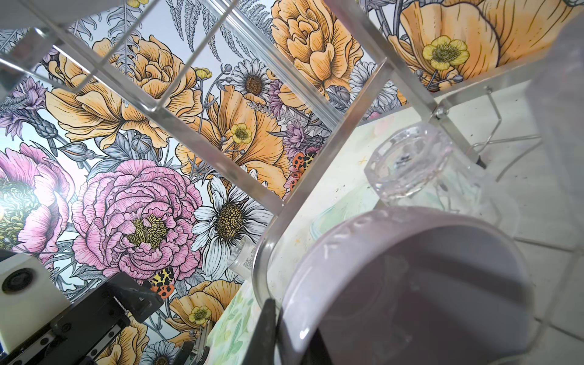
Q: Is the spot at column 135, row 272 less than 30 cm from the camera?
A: no
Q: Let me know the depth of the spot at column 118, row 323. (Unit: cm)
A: 25.7
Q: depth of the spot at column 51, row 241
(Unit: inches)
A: 21.0
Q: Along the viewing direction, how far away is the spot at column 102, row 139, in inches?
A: 21.3
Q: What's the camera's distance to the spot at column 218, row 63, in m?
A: 0.595
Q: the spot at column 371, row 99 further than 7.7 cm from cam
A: yes
